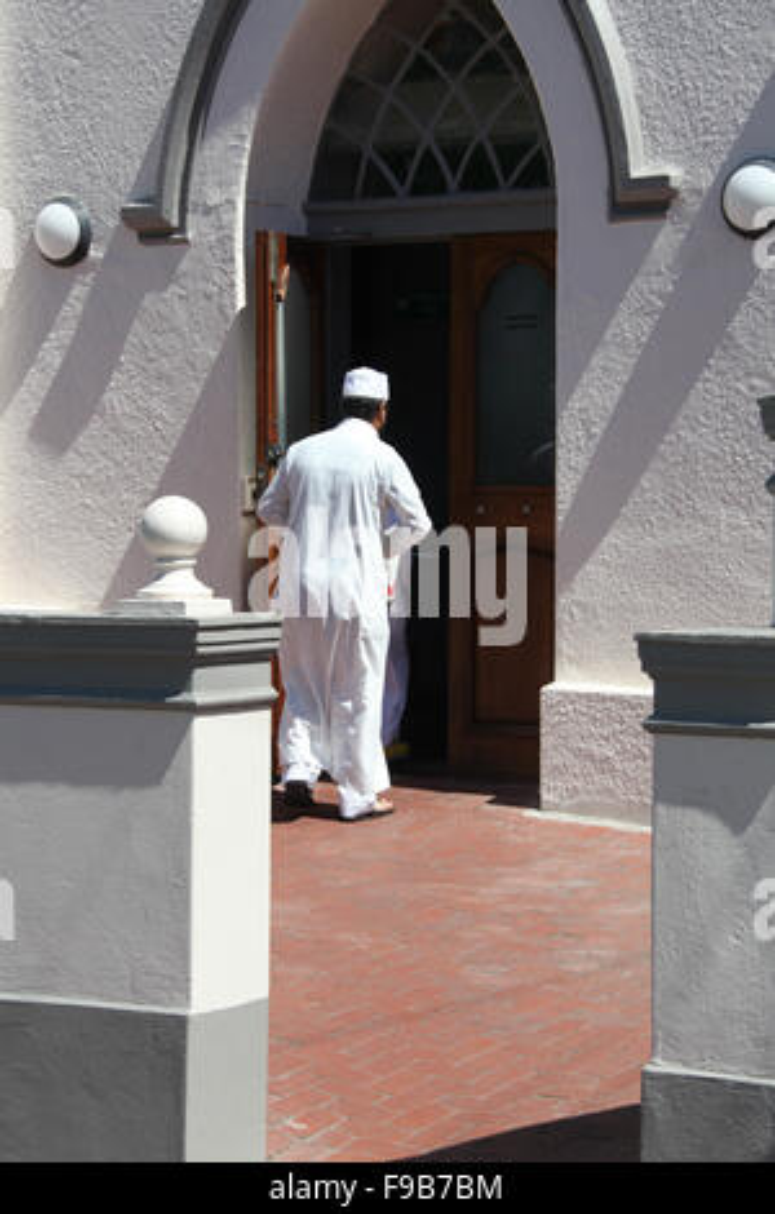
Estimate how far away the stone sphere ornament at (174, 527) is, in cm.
948.9
